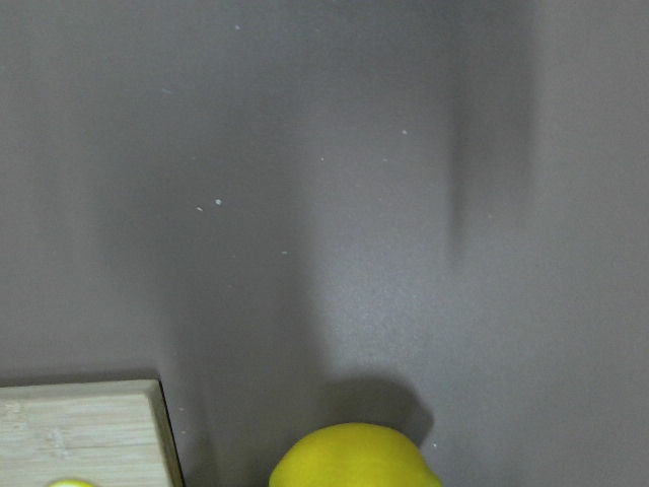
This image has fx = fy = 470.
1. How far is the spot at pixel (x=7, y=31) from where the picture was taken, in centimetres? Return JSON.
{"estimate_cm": 23.9}
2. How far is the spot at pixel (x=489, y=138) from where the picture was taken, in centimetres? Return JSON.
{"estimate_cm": 23.4}
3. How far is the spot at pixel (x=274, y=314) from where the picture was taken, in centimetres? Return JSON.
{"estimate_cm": 26.6}
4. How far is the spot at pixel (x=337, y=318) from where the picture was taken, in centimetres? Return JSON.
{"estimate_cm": 26.4}
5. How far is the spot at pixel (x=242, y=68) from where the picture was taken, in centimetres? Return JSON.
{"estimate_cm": 23.5}
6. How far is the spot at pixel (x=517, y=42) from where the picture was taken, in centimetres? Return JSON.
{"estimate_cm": 22.2}
